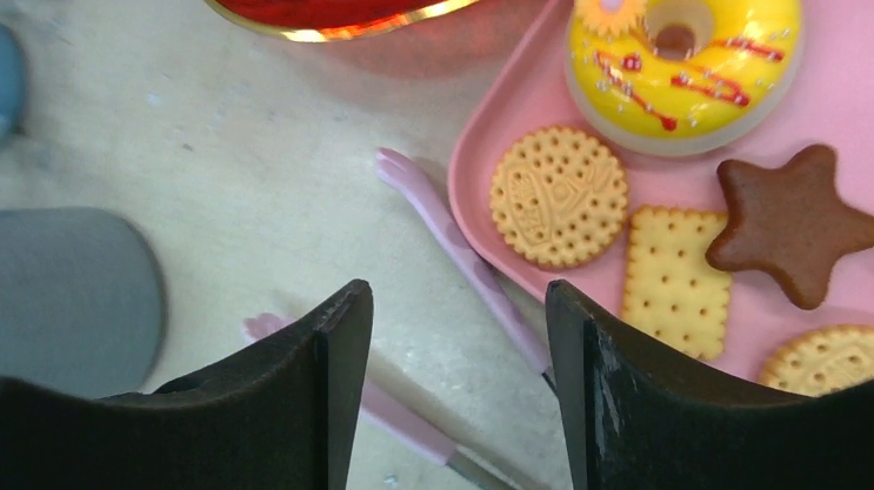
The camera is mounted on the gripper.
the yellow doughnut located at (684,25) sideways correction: right 6.7 cm
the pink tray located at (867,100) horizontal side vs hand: right
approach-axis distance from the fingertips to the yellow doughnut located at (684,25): 6.3 cm
